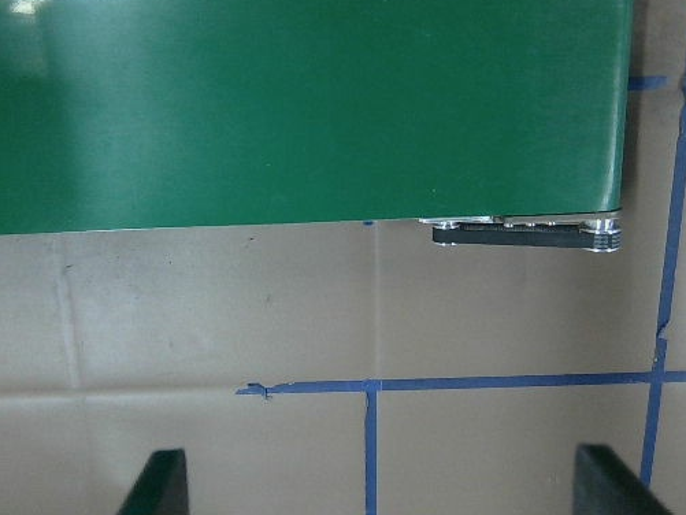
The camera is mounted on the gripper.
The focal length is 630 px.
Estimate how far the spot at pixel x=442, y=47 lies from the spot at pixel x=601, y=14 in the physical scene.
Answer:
99 millimeters
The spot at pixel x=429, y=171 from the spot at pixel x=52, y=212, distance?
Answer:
248 millimeters
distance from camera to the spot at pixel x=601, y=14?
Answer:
384 millimeters
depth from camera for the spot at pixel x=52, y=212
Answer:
411 millimeters
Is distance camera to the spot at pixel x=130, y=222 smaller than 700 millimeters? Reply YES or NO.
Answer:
YES
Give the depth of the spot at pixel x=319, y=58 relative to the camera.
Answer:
387 millimeters
